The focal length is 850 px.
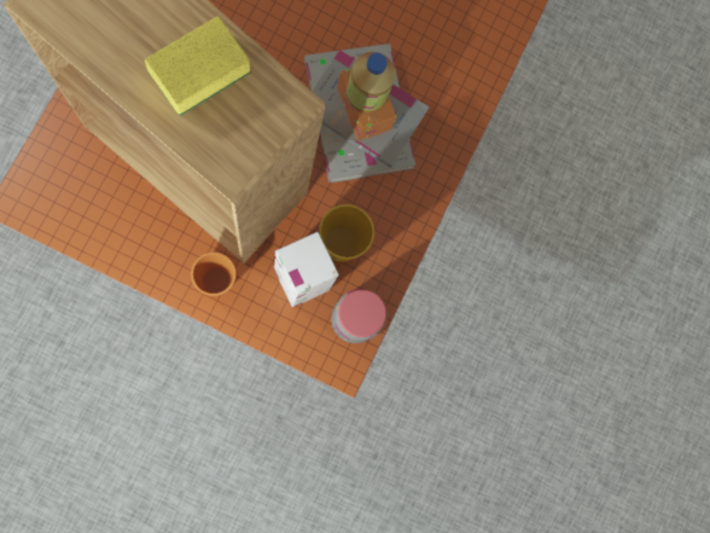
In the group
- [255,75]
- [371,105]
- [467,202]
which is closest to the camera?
[255,75]

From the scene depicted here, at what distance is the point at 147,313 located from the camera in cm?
233.3

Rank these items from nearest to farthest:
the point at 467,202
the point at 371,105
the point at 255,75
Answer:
the point at 255,75
the point at 371,105
the point at 467,202

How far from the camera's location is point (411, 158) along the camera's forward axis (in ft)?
4.962

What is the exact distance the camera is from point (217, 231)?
4.838 ft

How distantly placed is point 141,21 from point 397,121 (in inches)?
22.38

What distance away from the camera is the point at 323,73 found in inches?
59.80

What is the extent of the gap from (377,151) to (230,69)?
0.518 m

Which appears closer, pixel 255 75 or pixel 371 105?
pixel 255 75

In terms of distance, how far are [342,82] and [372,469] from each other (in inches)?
48.96

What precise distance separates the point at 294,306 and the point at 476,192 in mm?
1156

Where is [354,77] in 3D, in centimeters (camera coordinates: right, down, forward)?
(0.0, -29.2, 132.8)

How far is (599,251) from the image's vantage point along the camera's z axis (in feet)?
8.193

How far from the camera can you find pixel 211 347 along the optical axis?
2337 mm

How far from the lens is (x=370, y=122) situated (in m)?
1.422

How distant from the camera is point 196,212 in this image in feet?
4.842

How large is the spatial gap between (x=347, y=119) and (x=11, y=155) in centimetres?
125.9

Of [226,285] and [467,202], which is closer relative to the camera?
[226,285]

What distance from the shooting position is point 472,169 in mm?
2493

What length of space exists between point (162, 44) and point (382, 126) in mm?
495

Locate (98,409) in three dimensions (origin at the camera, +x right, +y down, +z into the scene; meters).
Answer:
(-0.682, 0.380, 2.282)

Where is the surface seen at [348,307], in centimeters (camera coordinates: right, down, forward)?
(-1.0, 6.6, 137.0)
